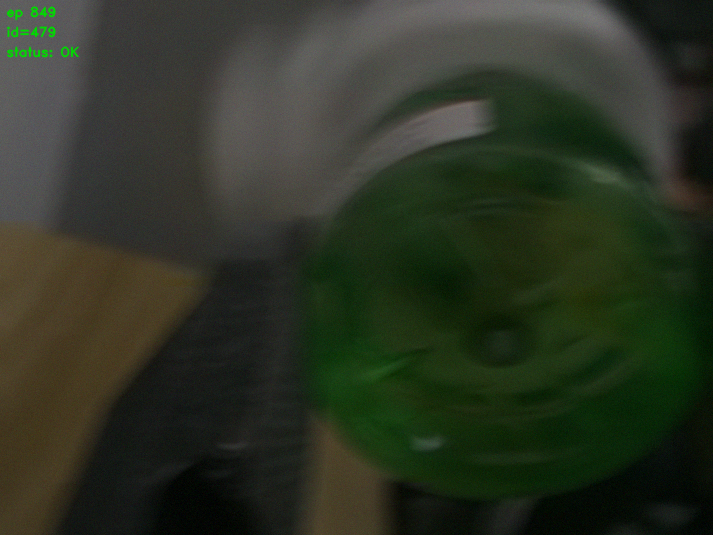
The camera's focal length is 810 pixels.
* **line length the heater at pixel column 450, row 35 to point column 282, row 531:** 7 centimetres.
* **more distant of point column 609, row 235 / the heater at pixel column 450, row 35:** The heater at pixel column 450, row 35.
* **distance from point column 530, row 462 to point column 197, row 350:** 4 centimetres.
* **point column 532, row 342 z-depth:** 8 centimetres.
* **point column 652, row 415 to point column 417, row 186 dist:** 4 centimetres.
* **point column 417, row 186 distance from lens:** 8 centimetres.
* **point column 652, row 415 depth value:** 8 centimetres.
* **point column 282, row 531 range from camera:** 7 centimetres.
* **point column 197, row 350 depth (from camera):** 7 centimetres.
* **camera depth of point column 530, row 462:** 9 centimetres.
